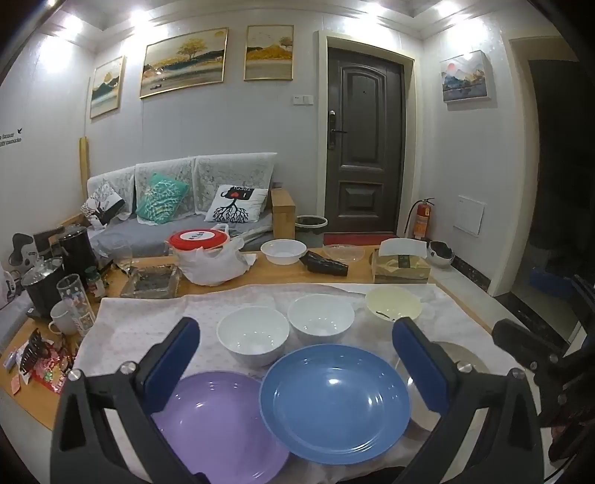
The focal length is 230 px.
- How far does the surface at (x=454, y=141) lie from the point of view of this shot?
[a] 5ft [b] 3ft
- [a]
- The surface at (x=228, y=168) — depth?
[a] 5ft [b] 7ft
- [a]
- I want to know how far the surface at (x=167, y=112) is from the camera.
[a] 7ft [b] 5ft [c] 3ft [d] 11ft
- [b]
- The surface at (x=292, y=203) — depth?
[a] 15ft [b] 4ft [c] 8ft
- [b]
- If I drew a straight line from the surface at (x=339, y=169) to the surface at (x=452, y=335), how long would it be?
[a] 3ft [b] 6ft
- [b]
